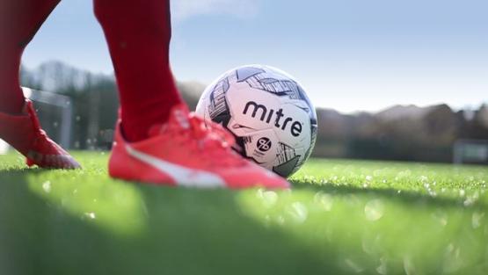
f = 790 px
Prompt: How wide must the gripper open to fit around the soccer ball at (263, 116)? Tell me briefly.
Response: About 0.23 m.

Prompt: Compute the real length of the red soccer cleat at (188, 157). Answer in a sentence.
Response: I make the red soccer cleat at (188, 157) about 0.24 m.

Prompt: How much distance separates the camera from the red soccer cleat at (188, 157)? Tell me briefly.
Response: Roughly 1.06 m.

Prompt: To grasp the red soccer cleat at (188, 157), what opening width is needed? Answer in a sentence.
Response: That'd be about 0.10 m.

